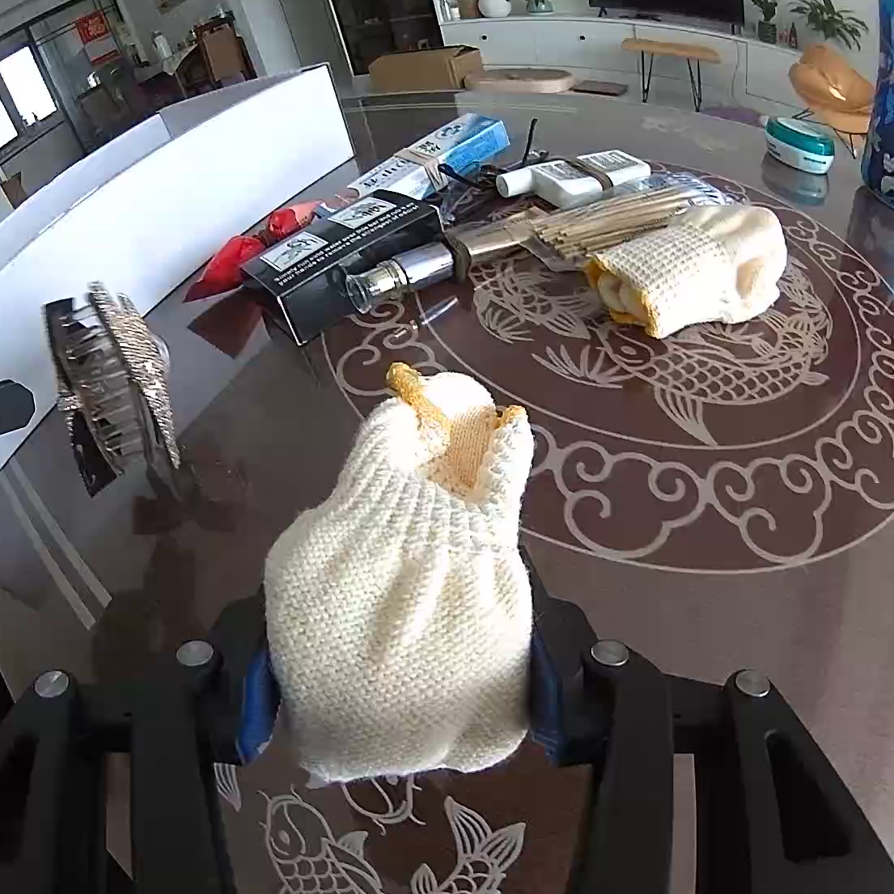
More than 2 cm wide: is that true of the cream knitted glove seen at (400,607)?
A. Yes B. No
A
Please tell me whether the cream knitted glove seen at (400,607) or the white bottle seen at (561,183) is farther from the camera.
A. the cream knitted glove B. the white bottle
B
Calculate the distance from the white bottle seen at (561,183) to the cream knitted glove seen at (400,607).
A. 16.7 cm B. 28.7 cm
B
